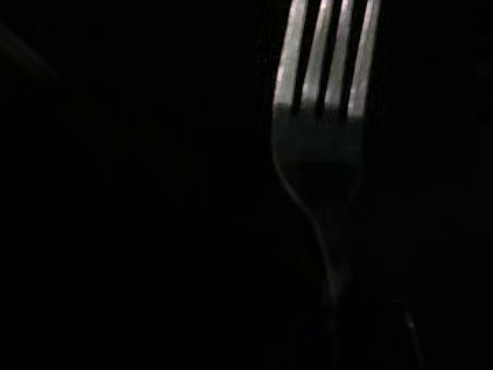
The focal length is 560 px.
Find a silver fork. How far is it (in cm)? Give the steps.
Position in the image: (317, 129)
Edges: (272, 105), (364, 116)
Size in pixels = √((364 − 272)² + (116 − 105)²) = 93 px
Real size ≈ 1.9 cm
Depth = focal length × real size / size in pixels = 560 × 1.9 / 93 = 11.4 cm
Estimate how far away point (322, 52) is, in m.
0.117
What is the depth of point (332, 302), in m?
0.097
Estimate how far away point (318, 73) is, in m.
0.115
